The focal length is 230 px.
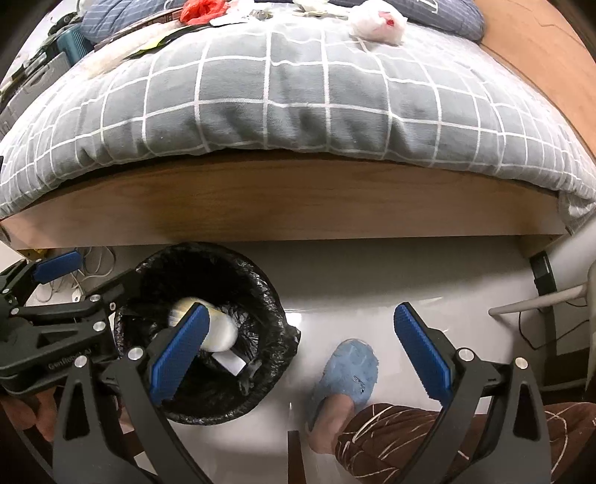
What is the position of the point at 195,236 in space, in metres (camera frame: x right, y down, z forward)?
(-0.163, -0.008, 0.320)

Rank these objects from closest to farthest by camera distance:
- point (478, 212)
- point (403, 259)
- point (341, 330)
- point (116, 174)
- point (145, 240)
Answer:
point (116, 174)
point (478, 212)
point (145, 240)
point (341, 330)
point (403, 259)

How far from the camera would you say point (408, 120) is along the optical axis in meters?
0.145

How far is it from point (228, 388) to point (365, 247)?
0.489 m

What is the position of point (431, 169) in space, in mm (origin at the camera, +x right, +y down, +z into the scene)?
(137, -79, 210)

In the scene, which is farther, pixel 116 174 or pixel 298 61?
pixel 116 174

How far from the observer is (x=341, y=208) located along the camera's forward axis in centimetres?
27.6

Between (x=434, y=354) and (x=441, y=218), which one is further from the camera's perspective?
(x=441, y=218)

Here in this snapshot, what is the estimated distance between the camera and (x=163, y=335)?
77 mm

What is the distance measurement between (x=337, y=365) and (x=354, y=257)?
0.287 metres

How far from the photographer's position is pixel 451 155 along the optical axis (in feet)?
0.531

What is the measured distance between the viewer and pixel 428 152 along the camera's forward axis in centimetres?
16.1

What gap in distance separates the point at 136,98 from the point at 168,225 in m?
0.196

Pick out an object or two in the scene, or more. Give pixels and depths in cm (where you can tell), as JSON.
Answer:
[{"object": "pale floor", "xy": [373, 275], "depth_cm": 59.4}, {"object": "grey checked duvet", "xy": [298, 92], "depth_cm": 13.4}, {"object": "crumpled white tissue", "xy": [378, 18]}, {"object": "red plastic bag", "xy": [203, 9]}, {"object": "brown patterned trouser leg", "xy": [409, 435]}, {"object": "blue fluffy slipper", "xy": [349, 369], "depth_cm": 44.1}]

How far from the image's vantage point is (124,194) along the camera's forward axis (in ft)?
0.680

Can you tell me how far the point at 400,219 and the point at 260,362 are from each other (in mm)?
284

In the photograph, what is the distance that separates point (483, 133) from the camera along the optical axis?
14.6 cm

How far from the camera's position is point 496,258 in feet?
2.102
